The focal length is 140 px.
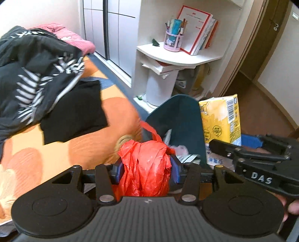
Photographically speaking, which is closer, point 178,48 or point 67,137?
point 67,137

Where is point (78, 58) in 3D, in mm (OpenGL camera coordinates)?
(-247, 235, -414)

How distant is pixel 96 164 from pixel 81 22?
58.62 inches

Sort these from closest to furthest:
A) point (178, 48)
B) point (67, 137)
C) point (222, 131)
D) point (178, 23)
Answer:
point (222, 131)
point (67, 137)
point (178, 23)
point (178, 48)

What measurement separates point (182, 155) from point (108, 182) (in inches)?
18.69

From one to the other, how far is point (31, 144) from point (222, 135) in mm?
482

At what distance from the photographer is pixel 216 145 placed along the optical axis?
0.540 ft

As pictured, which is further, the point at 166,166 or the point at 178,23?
the point at 178,23

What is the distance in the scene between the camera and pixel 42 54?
12.82 inches

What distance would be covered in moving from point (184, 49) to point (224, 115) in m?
0.66

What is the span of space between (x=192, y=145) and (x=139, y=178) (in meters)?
0.46

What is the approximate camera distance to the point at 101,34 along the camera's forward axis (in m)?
0.93

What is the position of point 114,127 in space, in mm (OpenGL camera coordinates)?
(-97, -8, -392)

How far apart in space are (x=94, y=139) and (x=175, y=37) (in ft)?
1.95

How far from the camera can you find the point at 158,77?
0.76 meters

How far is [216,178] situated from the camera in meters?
0.08

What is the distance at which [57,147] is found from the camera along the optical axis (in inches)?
13.06

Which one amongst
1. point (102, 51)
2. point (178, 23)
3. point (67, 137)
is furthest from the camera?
point (102, 51)

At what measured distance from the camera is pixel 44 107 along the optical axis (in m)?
0.34

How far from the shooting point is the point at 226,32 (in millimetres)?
643

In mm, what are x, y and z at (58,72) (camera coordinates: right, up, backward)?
(-307, 180, -382)

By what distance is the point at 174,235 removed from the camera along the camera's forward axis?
0.128 ft

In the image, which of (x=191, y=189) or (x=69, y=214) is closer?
(x=69, y=214)
